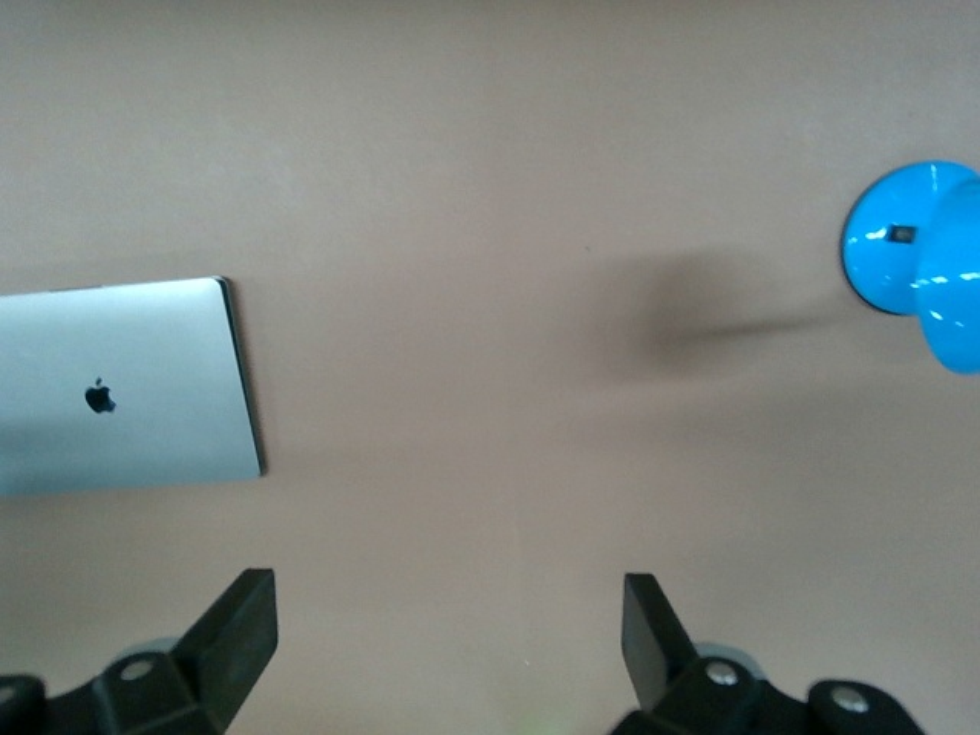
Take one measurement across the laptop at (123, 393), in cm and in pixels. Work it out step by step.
Actual span ≈ 21.2 cm
Opposite edges: (114, 286), (131, 486)
Span in the image = sqrt((131 - 114)^2 + (486 - 286)^2) = 201 px
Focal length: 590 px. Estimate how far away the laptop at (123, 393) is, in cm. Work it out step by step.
Depth = focal length * actual span / span in the image = 590 * 21.2 / 201 = 62.2 cm
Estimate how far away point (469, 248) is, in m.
0.570
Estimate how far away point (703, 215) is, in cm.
55.7
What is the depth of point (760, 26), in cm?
51.9
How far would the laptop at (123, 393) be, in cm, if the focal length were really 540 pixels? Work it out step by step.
Depth = focal length * actual span / span in the image = 540 * 21.2 / 201 = 57.0 cm
